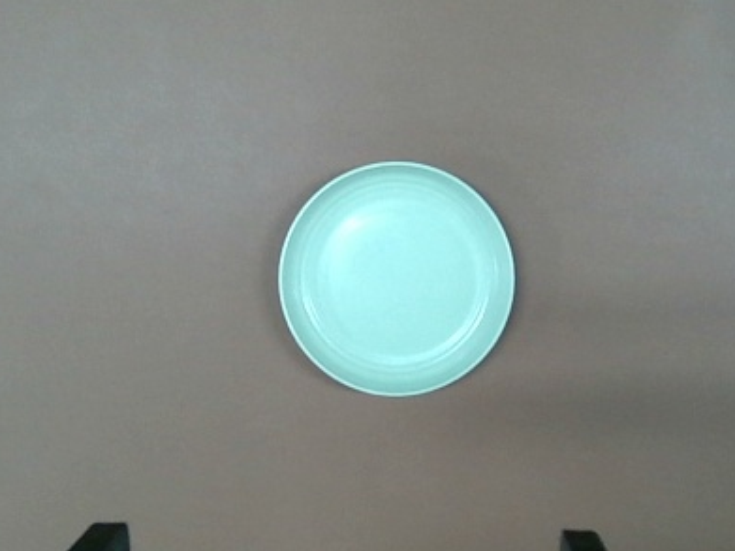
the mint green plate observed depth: 63.6 cm.
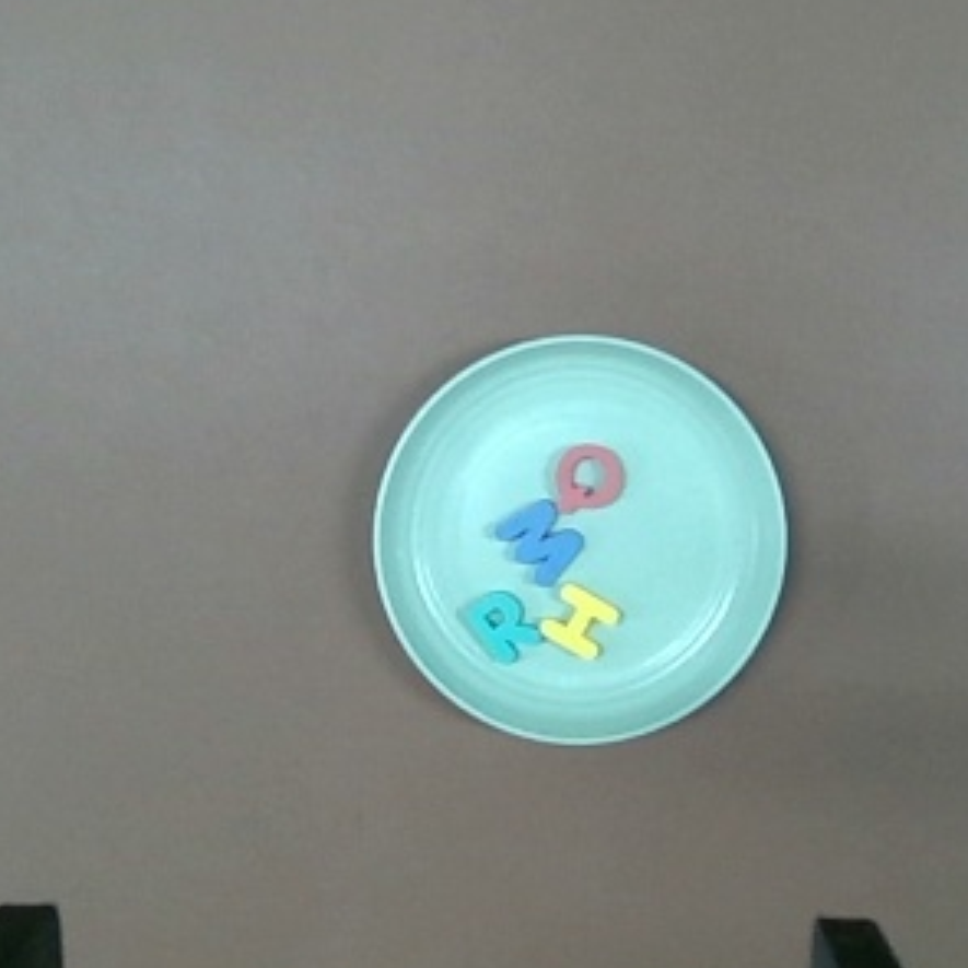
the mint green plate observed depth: 63.6 cm.
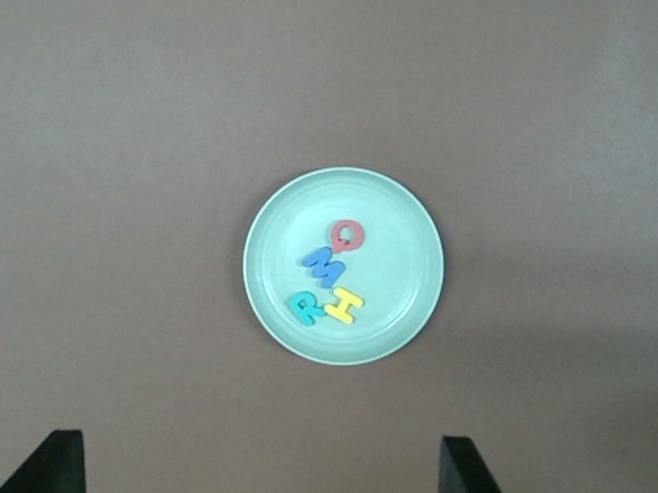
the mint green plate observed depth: 62.2 cm.
